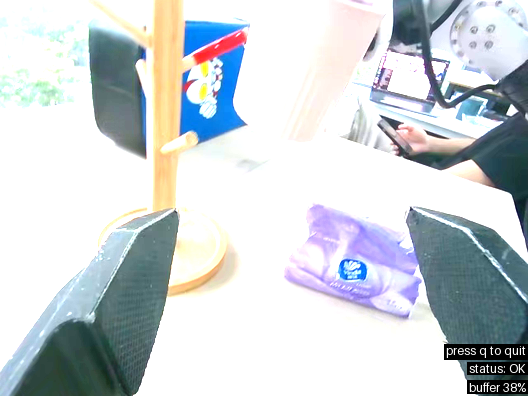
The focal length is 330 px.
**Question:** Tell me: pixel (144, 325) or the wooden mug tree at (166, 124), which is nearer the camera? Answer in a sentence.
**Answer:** Of pixel (144, 325) and the wooden mug tree at (166, 124), the camera is closer to pixel (144, 325).

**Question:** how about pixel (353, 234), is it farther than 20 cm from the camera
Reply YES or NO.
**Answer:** YES

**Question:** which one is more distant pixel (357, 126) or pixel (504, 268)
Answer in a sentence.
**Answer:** For pixel (357, 126) versus pixel (504, 268), the deeper object is pixel (357, 126).

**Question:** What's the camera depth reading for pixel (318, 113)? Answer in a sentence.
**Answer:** From the lens, pixel (318, 113) is about 23.7 cm away.

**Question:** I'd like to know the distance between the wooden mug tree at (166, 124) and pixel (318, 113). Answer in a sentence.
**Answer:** The wooden mug tree at (166, 124) and pixel (318, 113) are 11.1 cm apart.

